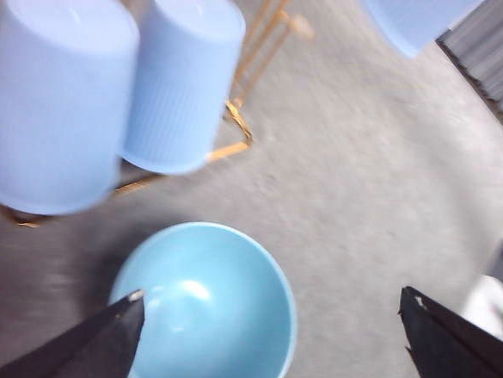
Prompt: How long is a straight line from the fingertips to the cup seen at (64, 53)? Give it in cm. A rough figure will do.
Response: 14cm

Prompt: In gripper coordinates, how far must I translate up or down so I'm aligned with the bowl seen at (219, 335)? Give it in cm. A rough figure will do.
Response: down 12cm

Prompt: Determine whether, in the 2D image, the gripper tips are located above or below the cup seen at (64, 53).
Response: below

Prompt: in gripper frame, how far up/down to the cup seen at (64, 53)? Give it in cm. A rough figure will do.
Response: up 7cm

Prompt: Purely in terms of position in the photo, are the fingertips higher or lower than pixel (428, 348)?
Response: higher

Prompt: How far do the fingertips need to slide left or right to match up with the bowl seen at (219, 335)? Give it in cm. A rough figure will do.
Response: left 4cm

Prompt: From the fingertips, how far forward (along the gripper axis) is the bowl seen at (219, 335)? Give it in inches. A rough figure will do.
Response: 5in

